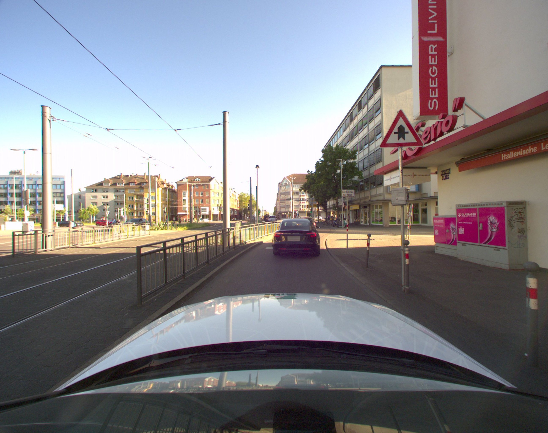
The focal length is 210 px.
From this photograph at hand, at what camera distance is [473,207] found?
6.01 meters

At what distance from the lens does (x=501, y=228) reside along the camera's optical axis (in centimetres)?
527

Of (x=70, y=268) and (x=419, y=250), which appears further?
(x=419, y=250)

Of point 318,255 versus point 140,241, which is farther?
point 140,241

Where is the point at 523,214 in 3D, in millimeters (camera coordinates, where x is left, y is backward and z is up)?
(-6244, -5216, 14)

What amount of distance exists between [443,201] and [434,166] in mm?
1473

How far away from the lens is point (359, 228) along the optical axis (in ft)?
76.7

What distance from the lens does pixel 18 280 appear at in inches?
189

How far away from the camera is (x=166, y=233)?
737 inches

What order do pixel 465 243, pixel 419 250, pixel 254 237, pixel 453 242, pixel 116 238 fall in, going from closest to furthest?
pixel 465 243
pixel 453 242
pixel 419 250
pixel 254 237
pixel 116 238

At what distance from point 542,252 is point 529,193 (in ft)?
4.70

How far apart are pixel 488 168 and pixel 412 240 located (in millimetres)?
6651

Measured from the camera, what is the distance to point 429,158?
7010mm

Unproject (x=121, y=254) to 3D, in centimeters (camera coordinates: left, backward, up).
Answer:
(624, -817, -153)

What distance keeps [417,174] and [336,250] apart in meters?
4.38

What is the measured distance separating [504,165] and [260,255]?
783 cm

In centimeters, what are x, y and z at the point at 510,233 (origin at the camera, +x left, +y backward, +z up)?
(-589, -520, -46)

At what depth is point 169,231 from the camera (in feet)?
68.9

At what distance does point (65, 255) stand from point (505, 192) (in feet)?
49.5

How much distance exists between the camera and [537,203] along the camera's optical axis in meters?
4.94

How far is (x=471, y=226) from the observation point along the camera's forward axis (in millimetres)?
6081

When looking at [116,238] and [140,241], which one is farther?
[116,238]

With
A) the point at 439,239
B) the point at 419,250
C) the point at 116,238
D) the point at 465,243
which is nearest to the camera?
the point at 465,243
